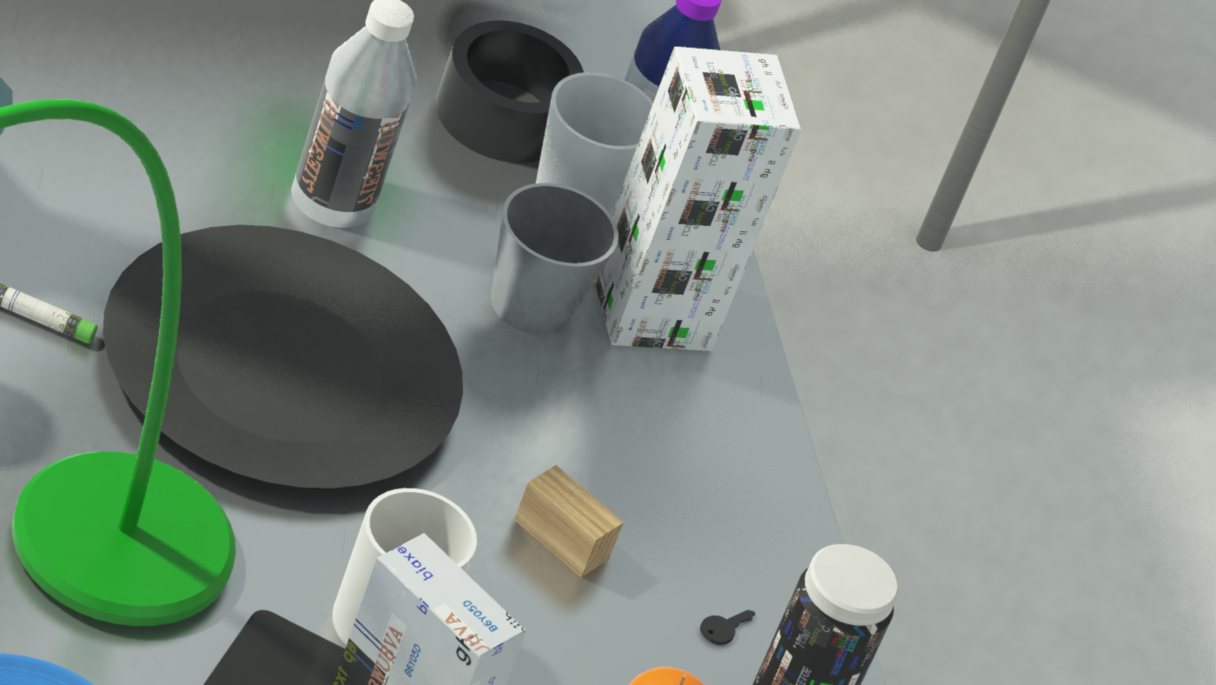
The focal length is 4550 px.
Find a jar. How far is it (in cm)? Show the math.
Location: (832, 620)
Opposite edges: (787, 607), (878, 647)
Size in pixels = √((878 − 787)² + (647 − 607)²) = 99 px
True size ≈ 6.1 cm
Depth = focal length × true size / size in pixels = 4550 × 6.1 / 99 = 280.4 cm
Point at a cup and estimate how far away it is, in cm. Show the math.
Location: (549, 256)
Opposite edges: (501, 318), (580, 192)
Size in pixels = √((580 − 501)² + (318 − 192)²) = 149 px
True size ≈ 10.2 cm
Depth = focal length × true size / size in pixels = 4550 × 10.2 / 149 = 311.5 cm
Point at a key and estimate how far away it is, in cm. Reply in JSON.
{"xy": [723, 627], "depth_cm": 294.6}
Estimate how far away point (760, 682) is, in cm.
285.9
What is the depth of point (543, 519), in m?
2.950
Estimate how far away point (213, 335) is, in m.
3.009
